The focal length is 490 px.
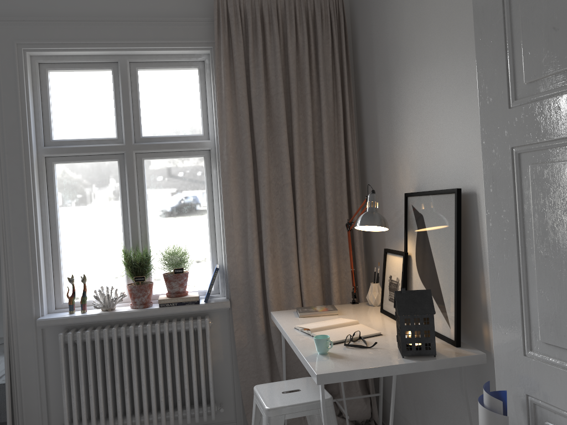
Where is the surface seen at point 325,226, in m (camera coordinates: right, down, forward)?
(0.26, 0.10, 3.04)

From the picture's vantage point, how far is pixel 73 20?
2841mm

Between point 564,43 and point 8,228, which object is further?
point 8,228

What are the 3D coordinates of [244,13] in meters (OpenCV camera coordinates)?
(-0.24, -1.19, 2.96)

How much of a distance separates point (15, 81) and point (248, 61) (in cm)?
133

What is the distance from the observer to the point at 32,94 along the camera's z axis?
9.48 feet

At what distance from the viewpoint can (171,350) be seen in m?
2.95

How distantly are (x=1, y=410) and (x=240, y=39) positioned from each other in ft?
8.17

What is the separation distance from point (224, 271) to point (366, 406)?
1.15m

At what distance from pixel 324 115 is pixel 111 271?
1612mm

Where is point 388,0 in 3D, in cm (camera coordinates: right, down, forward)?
(54, -109, 255)

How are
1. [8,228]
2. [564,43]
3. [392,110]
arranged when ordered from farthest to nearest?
[8,228] > [392,110] > [564,43]

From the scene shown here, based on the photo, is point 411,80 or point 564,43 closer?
point 564,43

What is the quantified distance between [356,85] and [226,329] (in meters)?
1.73

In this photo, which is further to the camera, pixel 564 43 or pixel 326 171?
pixel 326 171

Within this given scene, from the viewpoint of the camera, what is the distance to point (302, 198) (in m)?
2.97

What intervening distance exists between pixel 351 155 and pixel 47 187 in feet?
6.02

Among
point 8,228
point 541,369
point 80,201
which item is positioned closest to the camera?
point 541,369

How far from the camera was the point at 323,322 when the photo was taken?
2.35 meters

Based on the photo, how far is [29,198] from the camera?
110 inches

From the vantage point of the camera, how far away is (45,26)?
281 centimetres

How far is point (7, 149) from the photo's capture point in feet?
9.12

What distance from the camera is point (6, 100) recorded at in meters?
2.78
